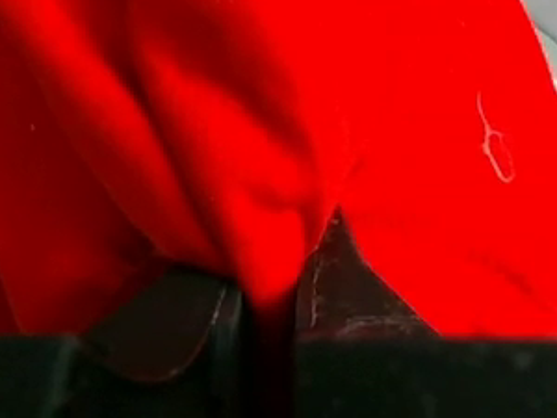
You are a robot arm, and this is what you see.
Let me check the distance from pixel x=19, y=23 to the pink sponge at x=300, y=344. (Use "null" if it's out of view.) null
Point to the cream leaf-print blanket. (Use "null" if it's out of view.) null
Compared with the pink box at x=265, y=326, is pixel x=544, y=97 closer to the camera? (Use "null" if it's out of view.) null
Locate the cloth with one point. (Use "null" if it's out of view.) x=197, y=30
Work out whether pixel x=177, y=240 or pixel x=401, y=30 is the more distant one. Pixel x=401, y=30.
